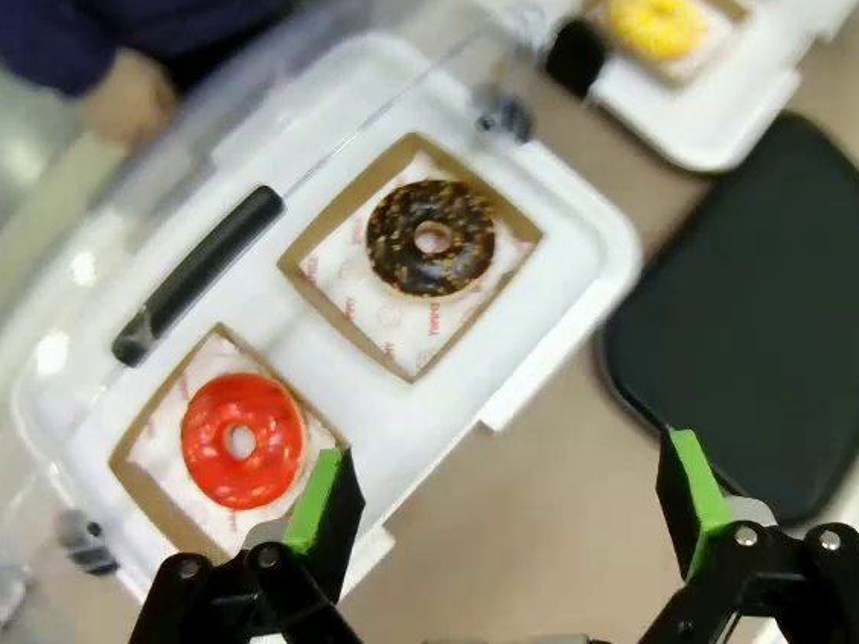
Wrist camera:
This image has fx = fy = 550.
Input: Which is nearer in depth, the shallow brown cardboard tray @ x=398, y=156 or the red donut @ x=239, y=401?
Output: The red donut sits closer.
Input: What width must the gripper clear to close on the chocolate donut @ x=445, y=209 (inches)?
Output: The chocolate donut @ x=445, y=209: about 3.5 inches.
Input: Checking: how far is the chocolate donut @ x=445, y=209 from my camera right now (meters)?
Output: About 0.386 meters.
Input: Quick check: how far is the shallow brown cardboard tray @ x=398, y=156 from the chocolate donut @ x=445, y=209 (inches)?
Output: About 2.4 inches apart.
